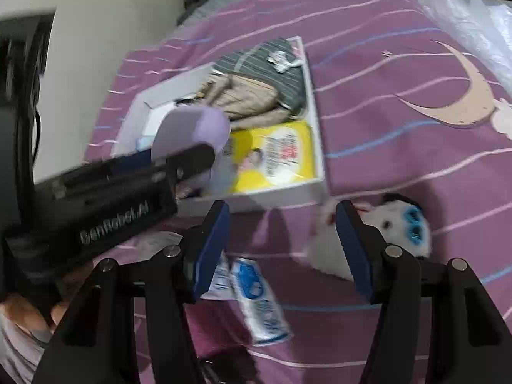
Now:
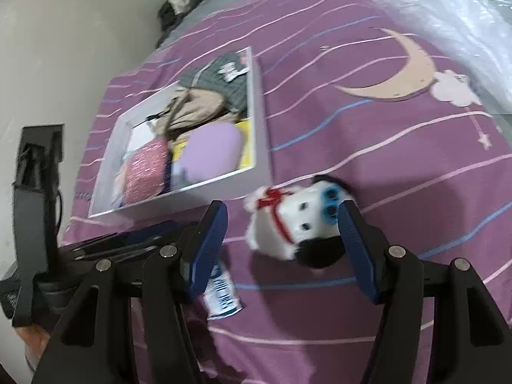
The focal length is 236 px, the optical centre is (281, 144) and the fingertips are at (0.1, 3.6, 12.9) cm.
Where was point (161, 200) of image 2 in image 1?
[192, 205]
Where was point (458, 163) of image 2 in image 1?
out of view
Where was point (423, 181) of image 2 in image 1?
[485, 210]
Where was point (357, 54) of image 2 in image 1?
[422, 68]
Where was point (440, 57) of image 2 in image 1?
[495, 83]
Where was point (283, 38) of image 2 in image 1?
[335, 33]
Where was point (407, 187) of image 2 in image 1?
[473, 214]
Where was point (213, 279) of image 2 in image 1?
[254, 299]
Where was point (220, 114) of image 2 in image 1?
[270, 108]
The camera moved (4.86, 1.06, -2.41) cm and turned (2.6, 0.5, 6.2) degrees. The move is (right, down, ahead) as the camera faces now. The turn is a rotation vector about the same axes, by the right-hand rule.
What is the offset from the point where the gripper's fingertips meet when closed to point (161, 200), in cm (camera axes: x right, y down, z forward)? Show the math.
Same point in image 1: (192, 205)
Lens distortion: too large to triangulate
Depth ≈ 20.1 cm
Right of the camera ≈ -11.4 cm
Down from the camera ≈ 5.4 cm
From the fingertips = (right, down, depth) - fingertips = (-11.4, 5.4, 20.1) - (0.1, 3.6, 12.9) = (-11.5, 1.8, 7.2) cm
Between the fingers? no
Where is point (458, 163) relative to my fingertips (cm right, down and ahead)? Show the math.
Same point in image 1: out of view, so can't triangulate
Depth ≈ 12.2 cm
Right of the camera ≈ 11.5 cm
Down from the camera ≈ 1.3 cm
From the fingertips = (right, down, depth) - fingertips = (11.5, 1.3, 12.2) - (0.1, 3.6, 12.9) = (11.4, -2.3, -0.7) cm
Between the fingers? no
